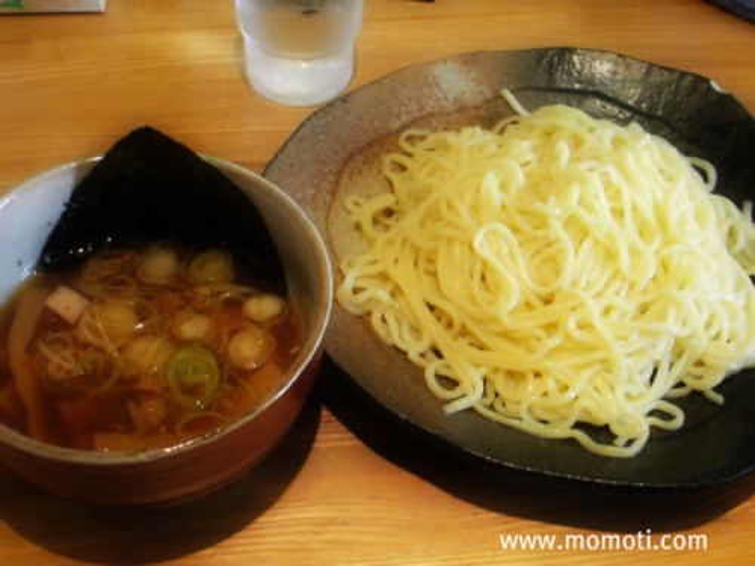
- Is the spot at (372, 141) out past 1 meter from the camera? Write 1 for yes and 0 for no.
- 0
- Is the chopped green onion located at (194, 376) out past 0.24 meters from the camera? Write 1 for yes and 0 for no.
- 1
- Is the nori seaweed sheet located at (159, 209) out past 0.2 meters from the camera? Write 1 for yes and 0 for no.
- 1
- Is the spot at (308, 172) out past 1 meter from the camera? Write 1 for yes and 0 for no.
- 0
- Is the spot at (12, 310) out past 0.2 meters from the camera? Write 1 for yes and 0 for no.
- 1
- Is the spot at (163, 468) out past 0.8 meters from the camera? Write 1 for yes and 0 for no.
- 0
